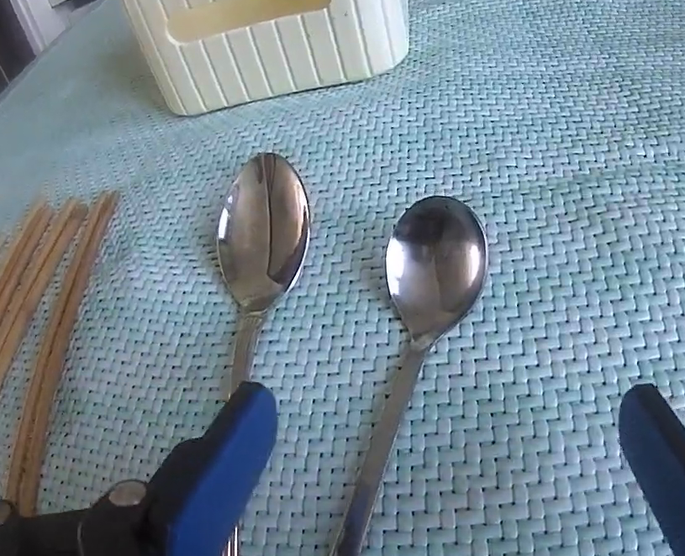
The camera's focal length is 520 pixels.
A string stretched from pixel (348, 408) to pixel (503, 177) would measure 4.5 inches.
The estimated distance from pixel (62, 459) to pixel (541, 391) is 6.9 inches.
A string stretched from pixel (114, 246) to pixel (169, 387) would measure 3.8 inches.
Compared with pixel (520, 524), pixel (114, 246) is farther from the lens by 4.8 inches.
